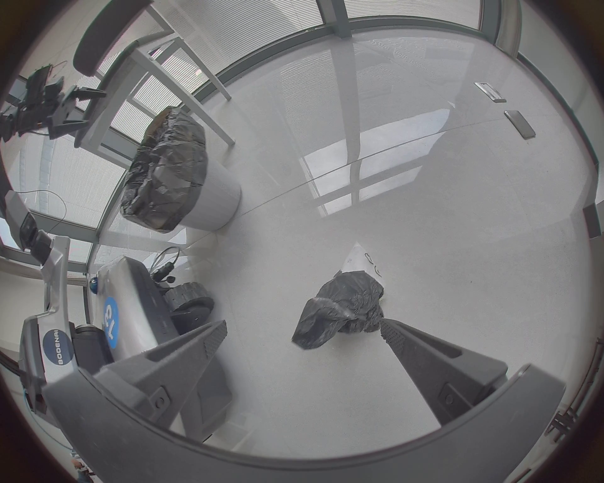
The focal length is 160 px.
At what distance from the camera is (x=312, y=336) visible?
0.497ft

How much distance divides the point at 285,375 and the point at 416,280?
34.8 centimetres

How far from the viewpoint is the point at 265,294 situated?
0.36 metres

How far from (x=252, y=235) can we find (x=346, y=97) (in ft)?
1.64

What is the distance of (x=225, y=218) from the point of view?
1.308 feet

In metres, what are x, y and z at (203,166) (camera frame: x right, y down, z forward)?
(-0.172, -0.133, 0.245)

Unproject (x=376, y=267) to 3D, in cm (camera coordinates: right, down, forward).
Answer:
(14.3, 4.8, 29.3)

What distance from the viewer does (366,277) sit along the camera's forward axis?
0.19m

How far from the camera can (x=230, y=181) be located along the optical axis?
38.8 cm

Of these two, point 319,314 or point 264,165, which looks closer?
point 319,314

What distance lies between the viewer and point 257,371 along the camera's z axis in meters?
0.33

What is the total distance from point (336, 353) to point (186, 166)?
17.20 inches

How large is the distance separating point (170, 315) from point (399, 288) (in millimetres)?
454

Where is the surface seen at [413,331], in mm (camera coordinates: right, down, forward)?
(57, 46, 67)

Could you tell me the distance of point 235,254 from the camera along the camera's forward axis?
0.41 m

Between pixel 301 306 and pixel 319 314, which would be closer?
pixel 319 314

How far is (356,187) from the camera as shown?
0.33 metres

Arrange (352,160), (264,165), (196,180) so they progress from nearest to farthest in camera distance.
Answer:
(196,180) → (352,160) → (264,165)

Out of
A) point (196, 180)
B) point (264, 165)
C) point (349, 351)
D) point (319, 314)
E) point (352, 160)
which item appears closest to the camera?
point (319, 314)

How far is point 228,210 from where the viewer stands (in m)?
0.39

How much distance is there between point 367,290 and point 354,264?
13.5cm

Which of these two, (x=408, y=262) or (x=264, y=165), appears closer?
(x=408, y=262)

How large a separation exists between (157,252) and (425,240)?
89.8 centimetres
